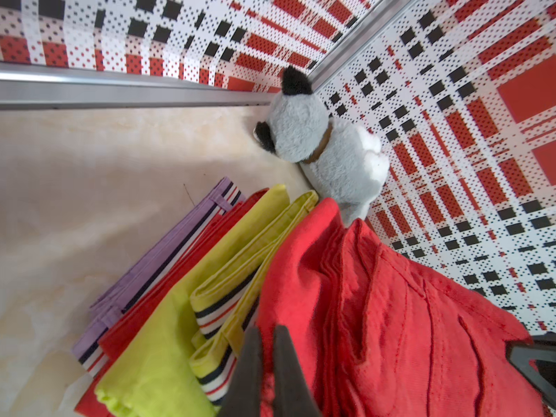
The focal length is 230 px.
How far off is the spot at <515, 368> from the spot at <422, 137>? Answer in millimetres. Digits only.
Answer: 387
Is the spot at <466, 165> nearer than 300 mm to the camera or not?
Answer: no
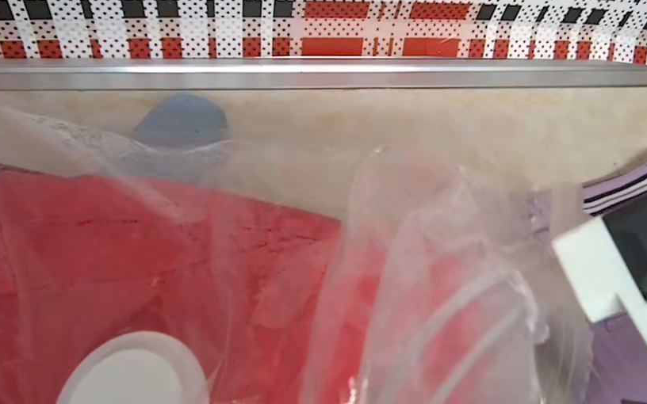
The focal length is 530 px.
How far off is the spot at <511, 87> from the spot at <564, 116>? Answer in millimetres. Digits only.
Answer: 61
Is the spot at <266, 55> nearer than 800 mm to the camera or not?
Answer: yes
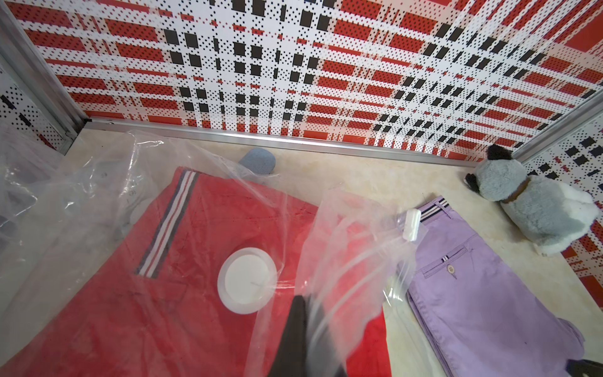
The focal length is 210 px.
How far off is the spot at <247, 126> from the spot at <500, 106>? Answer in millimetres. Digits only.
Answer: 660
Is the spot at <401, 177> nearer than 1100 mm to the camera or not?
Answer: yes
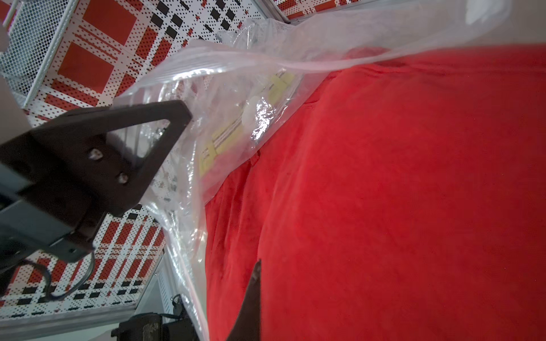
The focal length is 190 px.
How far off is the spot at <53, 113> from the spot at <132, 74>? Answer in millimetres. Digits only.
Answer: 174
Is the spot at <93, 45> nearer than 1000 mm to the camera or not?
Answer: yes
